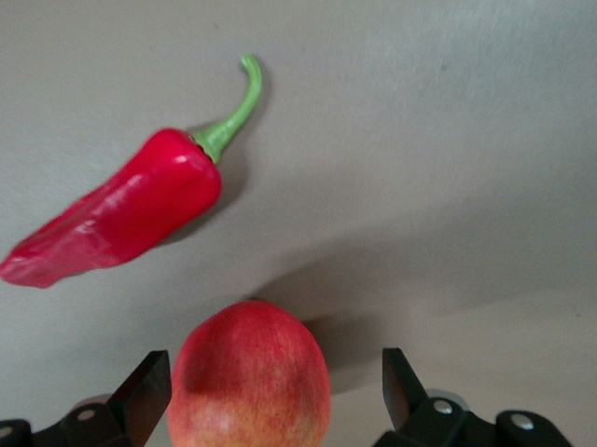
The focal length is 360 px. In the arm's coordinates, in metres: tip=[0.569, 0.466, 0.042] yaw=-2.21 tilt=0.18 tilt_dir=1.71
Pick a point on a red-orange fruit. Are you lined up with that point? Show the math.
Red-orange fruit: pixel (250, 372)
Spot straight below the gripper: (276, 356)
Gap right in the image ≈ -0.007 m
Gap up in the image ≈ 0.006 m (as if seen from straight overhead; perspective puts the point's pixel below the landing spot)
Image right, in the arm's axes = (cos(yaw), sin(yaw)) = (cos(-2.21), sin(-2.21)) = (-0.597, -0.803)
Image up, in the arm's axes = (-sin(yaw), cos(yaw)) = (0.803, -0.597)
Move = gap right * image right + gap up * image up = -0.007 * (-0.597, -0.803) + 0.006 * (0.803, -0.597) = (0.009, 0.002) m
New position = tip + move = (0.569, 0.466) + (0.009, 0.002) = (0.578, 0.468) m
Distance to move = sqrt(0.009^2 + 0.002^2) = 0.009 m
Lined up (within 0.02 m)? 0.009 < 0.02, so yes
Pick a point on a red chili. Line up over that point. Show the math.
Red chili: pixel (121, 219)
Spot straight below the gripper: (276, 356)
Gap right in the image ≈ -0.067 m
Gap up in the image ≈ 0.062 m
Image right, in the arm's axes = (cos(yaw), sin(yaw)) = (cos(-2.21), sin(-2.21)) = (-0.597, -0.803)
Image up, in the arm's axes = (-sin(yaw), cos(yaw)) = (0.803, -0.597)
Move = gap right * image right + gap up * image up = -0.067 * (-0.597, -0.803) + 0.062 * (0.803, -0.597) = (0.090, 0.017) m
New position = tip + move = (0.569, 0.466) + (0.090, 0.017) = (0.659, 0.483) m
Distance to move = sqrt(0.090^2 + 0.017^2) = 0.092 m
Lined up already (within 0.02 m)? 0.092 >= 0.02, so no
